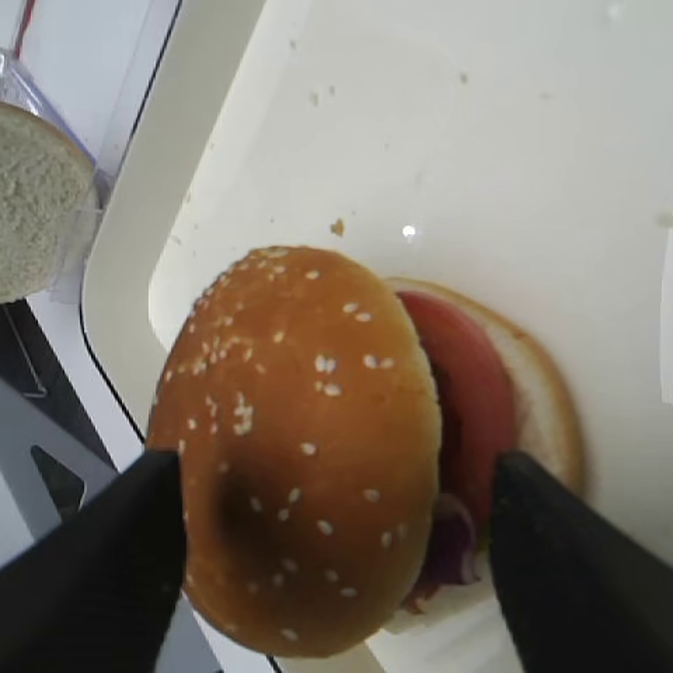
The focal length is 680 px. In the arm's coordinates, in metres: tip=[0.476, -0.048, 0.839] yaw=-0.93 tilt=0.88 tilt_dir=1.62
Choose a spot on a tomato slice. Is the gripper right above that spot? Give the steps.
Tomato slice: at (461, 380)
Where the gripper would land: (337, 505)
Error right in the picture ≈ -0.002 m
Error up in the picture ≈ 0.021 m
Picture right, in the arm's axes = (cos(yaw), sin(yaw)) = (cos(-0.93), sin(-0.93)) = (0.598, -0.802)
Picture up, in the arm's axes = (-sin(yaw), cos(yaw)) = (0.802, 0.598)
Move = error right × picture right + error up × picture up = -0.002 × (0.598, -0.802) + 0.021 × (0.802, 0.598) = (0.016, 0.014) m
New position = tip + move = (0.476, -0.048) + (0.016, 0.014) = (0.492, -0.034) m
Distance to move = √(0.016² + 0.014²) = 0.021 m
Lined up (within 0.02 m)? 0.021 ≥ 0.02, so no
